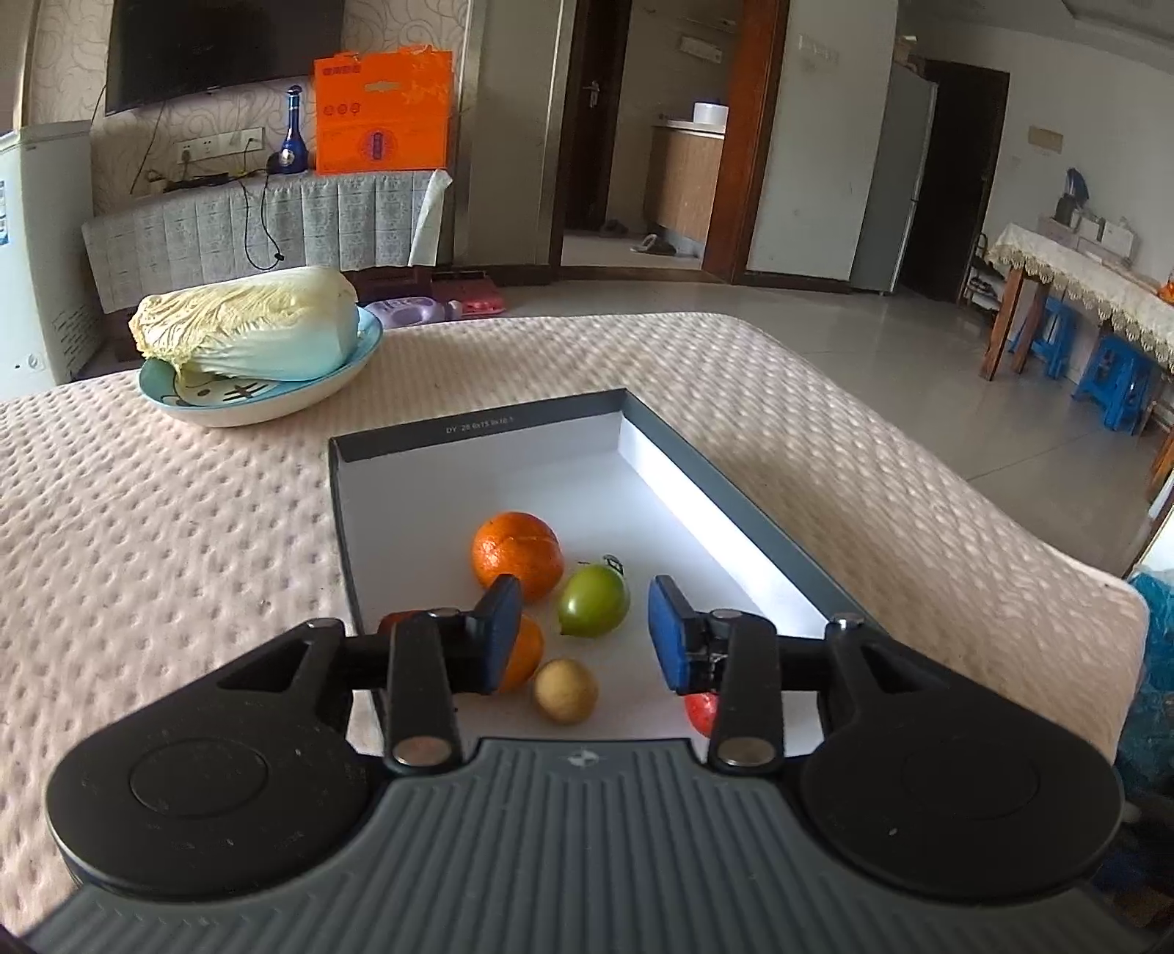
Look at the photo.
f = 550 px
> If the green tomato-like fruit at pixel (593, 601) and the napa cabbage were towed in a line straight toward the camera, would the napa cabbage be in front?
no
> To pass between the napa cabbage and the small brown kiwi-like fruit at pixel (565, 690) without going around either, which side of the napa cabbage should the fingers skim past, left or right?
right
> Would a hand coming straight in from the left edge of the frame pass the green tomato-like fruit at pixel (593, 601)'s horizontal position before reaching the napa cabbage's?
no
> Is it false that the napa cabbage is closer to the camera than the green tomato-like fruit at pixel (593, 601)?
yes
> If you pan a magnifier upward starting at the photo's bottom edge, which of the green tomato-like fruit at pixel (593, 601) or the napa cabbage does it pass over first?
the green tomato-like fruit
